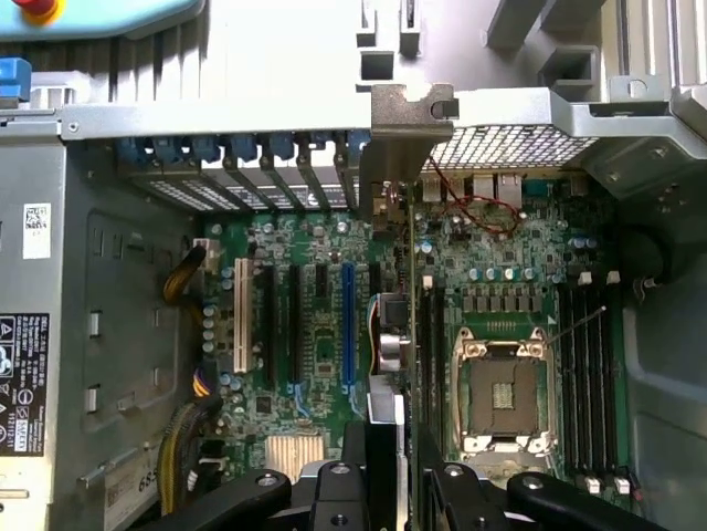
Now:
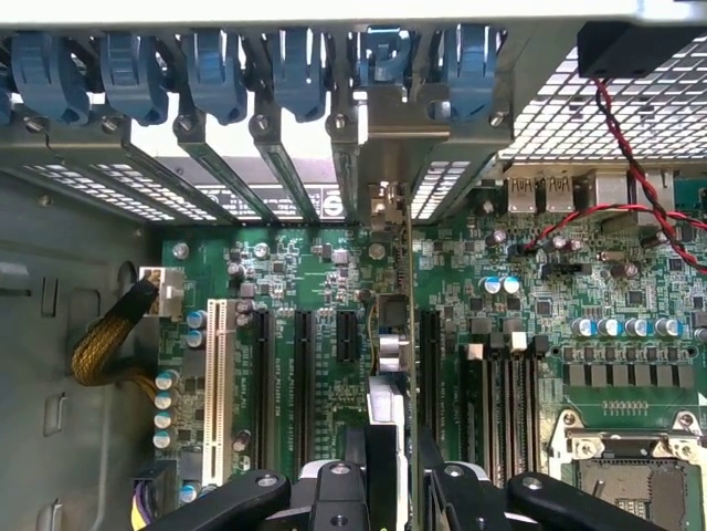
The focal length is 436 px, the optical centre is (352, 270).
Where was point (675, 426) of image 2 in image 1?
[532, 336]
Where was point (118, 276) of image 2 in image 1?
[181, 244]
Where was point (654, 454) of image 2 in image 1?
[517, 354]
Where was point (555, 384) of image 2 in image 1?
[456, 311]
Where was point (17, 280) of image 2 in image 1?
[138, 241]
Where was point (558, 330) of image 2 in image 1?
[458, 276]
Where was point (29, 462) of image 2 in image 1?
[144, 340]
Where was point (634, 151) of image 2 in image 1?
[489, 163]
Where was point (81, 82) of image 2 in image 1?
[180, 143]
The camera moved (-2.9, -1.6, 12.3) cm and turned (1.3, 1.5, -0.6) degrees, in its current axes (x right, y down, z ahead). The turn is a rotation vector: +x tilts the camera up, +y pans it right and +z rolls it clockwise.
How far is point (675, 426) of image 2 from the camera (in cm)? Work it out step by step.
Match in image 1: (532, 336)
Lens distortion: small
With the camera's turn undone = (532, 336) rotated by (-1.3, -1.5, 0.6) degrees = (519, 347)
Shift in x = 519 - 675 = -156 px
Pixels from centre = 519 - 352 = 167 px
Depth = (focal length * move right - pixels from centre * move ahead) / shift = (436 * (-2.9) - 167 * 12.3) / (-156) = (-1264.4 - 2054.1) / (-156) = -3318.5 / (-156) = 21.3 cm
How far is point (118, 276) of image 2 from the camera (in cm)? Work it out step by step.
Match in image 1: (181, 244)
Lens distortion: small
With the camera's turn undone = (181, 244) rotated by (-1.3, -1.5, 0.6) degrees = (168, 252)
Shift in x = 168 - 118 = 50 px
Pixels from centre = 168 - 352 = -184 px
Depth = (focal length * move right - pixels from centre * move ahead) / shift = (436 * (-2.9) - (-184) * 12.3) / 50 = (-1264.4 - (-2263.2)) / 50 = 998.8 / 50 = 20.0 cm
